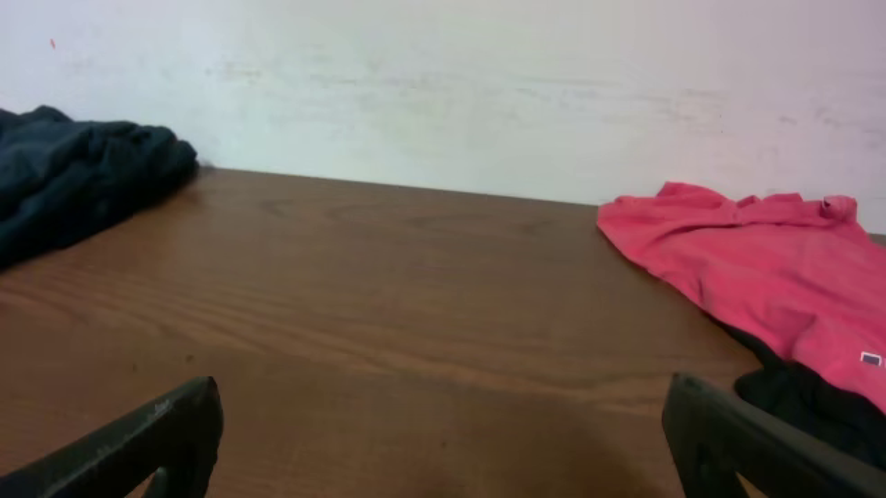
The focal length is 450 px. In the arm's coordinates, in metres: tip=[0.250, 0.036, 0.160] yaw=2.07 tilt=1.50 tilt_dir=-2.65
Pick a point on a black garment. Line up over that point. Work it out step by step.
Black garment: pixel (818, 401)
Spot straight below the gripper: below the image
Gap right in the image ≈ 0.243 m
Gap up in the image ≈ 0.138 m
Image right, in the arm's axes = (cos(yaw), sin(yaw)) = (cos(2.07), sin(2.07)) = (-0.479, 0.878)
Image up, in the arm's axes = (-sin(yaw), cos(yaw)) = (-0.878, -0.479)
Move = gap right * image right + gap up * image up = 0.243 * (-0.479, 0.878) + 0.138 * (-0.878, -0.479) = (-0.238, 0.147) m
New position = tip + move = (0.250, 0.036) + (-0.238, 0.147) = (0.012, 0.183) m
Distance to move = sqrt((-0.238)^2 + 0.147^2) = 0.280 m
Lined up before the move (within 0.02 m)? 0.280 >= 0.02, so no
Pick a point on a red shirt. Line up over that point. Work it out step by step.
Red shirt: pixel (749, 263)
Spot straight below the gripper: below the image
Gap right in the image ≈ 0.298 m
Gap up in the image ≈ 0.304 m
Image right, in the arm's axes = (cos(yaw), sin(yaw)) = (cos(2.07), sin(2.07)) = (-0.479, 0.878)
Image up, in the arm's axes = (-sin(yaw), cos(yaw)) = (-0.878, -0.479)
Move = gap right * image right + gap up * image up = 0.298 * (-0.479, 0.878) + 0.304 * (-0.878, -0.479) = (-0.410, 0.116) m
New position = tip + move = (0.250, 0.036) + (-0.410, 0.116) = (-0.160, 0.152) m
Distance to move = sqrt((-0.410)^2 + 0.116^2) = 0.426 m
Lined up before the move (within 0.02 m)? 0.426 >= 0.02, so no
